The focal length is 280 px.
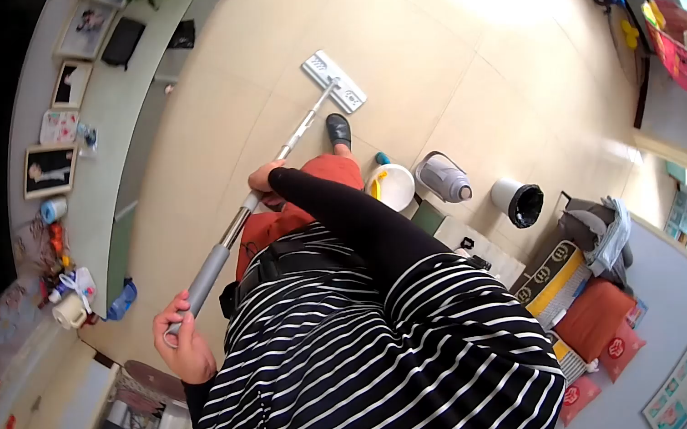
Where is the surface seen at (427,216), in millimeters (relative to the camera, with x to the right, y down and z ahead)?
(360, 6, 1162)

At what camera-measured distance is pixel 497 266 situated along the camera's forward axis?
1206 mm

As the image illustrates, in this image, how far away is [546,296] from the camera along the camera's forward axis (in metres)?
1.35

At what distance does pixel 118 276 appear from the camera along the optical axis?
3.590 feet

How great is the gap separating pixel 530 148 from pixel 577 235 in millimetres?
616

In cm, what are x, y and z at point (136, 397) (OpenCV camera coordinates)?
(-198.1, 179.0, 170.8)

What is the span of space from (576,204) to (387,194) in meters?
1.38

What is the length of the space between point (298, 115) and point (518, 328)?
1200 millimetres

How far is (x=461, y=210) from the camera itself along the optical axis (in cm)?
146.3

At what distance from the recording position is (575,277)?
4.194 ft

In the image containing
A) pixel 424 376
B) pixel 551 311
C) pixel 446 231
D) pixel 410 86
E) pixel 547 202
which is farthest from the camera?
pixel 547 202

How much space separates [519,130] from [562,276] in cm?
92.2

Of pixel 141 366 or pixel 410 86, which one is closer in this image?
pixel 410 86

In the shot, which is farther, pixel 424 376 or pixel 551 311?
pixel 551 311

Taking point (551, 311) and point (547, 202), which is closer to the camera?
point (551, 311)

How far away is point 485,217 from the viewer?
1.54m

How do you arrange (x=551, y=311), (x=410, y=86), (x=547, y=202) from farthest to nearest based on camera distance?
(x=547, y=202) > (x=551, y=311) > (x=410, y=86)

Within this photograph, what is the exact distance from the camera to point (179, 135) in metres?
1.16

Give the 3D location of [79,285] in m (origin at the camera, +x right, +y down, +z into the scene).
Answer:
(-1.252, 0.335, 0.847)

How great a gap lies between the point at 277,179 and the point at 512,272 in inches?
49.98

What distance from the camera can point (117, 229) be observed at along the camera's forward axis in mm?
940

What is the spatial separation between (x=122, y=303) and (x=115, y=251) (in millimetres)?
476

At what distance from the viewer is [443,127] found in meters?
1.32
